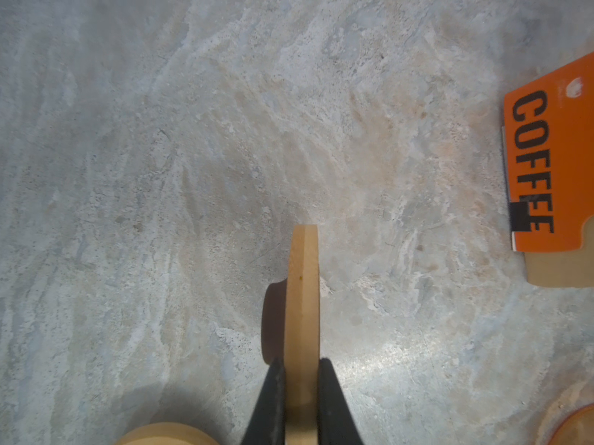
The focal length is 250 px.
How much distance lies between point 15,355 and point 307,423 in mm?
233

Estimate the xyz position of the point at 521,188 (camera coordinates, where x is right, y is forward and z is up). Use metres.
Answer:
(0.165, 0.177, 0.023)

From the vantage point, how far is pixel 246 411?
0.612 feet

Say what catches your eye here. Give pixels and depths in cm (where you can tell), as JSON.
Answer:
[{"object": "wooden ring", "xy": [303, 300]}, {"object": "orange label", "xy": [590, 154], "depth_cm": 13.6}]

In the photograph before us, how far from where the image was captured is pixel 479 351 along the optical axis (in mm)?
191

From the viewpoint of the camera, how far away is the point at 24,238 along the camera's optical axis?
0.18 metres

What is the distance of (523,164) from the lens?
174 mm

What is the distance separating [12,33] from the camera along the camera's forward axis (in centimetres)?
18.0

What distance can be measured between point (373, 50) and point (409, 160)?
8.1 centimetres

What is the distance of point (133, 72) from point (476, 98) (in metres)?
0.25

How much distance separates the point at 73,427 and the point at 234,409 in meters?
0.12

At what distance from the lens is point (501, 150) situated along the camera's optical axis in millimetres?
189

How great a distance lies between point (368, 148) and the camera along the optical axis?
18.7 cm

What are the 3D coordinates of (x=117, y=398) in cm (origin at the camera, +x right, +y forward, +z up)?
(-13.1, 18.4, -12.1)

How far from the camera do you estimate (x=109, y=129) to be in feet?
0.60
